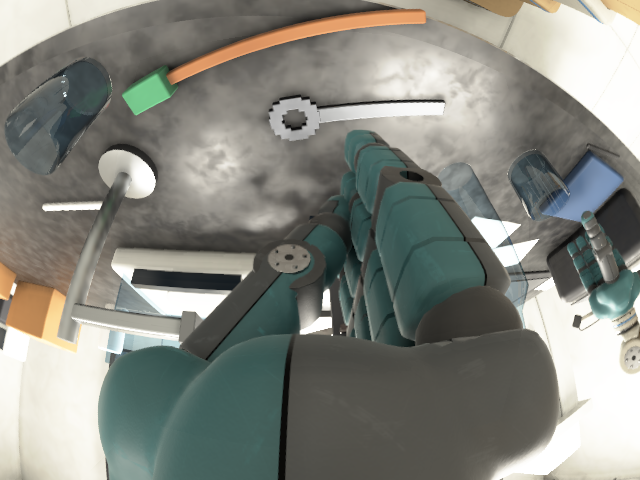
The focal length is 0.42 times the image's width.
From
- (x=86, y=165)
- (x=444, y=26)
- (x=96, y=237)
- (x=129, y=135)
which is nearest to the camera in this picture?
(x=444, y=26)

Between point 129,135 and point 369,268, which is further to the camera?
point 129,135

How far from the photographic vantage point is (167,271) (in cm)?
51.2

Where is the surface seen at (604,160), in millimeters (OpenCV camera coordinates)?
(662, -185, 340)

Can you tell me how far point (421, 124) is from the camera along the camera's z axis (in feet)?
1.069

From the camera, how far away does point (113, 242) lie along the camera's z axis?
0.512 metres

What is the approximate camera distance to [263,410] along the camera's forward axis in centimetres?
2.4

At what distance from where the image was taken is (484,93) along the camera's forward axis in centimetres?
27.4

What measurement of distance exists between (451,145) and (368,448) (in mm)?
421

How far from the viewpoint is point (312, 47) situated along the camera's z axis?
0.236 m

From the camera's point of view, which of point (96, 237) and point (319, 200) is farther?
point (319, 200)

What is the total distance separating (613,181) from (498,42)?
0.888 metres

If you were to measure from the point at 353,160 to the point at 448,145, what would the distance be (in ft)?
0.968

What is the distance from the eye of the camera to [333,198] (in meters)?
0.166

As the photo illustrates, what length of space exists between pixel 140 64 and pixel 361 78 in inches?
10.57

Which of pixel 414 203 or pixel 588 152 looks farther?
pixel 588 152

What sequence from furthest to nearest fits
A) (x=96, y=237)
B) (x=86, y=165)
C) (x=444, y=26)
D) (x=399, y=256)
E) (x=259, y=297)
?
(x=86, y=165) > (x=96, y=237) > (x=444, y=26) > (x=259, y=297) > (x=399, y=256)

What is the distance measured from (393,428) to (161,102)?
377 millimetres

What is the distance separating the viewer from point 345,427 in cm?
2.3

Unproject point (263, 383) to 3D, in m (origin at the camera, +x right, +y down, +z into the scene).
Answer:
(-0.007, 0.017, 0.027)

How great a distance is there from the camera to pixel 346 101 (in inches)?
11.71

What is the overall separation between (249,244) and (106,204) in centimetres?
31.0

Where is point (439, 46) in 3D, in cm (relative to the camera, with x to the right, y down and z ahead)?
(13.8, -22.4, 22.8)
